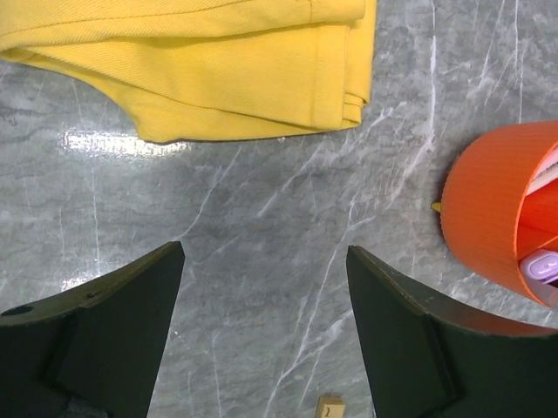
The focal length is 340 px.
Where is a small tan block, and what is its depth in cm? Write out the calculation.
Position in the image: (330, 405)
Endpoints: (317, 407), (344, 407)
Apparent size = 344 - 317 = 27 px
Real size ≈ 2.5 cm
Depth = focal length · real size / apparent size = 340 · 2.5 / 27 = 31.5 cm
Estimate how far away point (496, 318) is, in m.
0.075
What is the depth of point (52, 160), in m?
0.235
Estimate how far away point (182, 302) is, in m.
0.273
